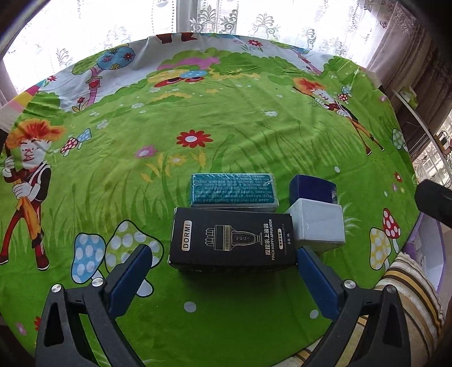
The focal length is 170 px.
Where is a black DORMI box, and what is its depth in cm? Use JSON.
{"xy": [209, 240], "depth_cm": 10.5}
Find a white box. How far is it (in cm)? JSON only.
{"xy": [317, 222], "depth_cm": 11.7}
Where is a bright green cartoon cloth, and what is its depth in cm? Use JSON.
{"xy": [107, 142], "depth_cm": 18.6}
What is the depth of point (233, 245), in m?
0.105
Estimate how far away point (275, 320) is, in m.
0.115
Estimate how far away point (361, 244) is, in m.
0.152
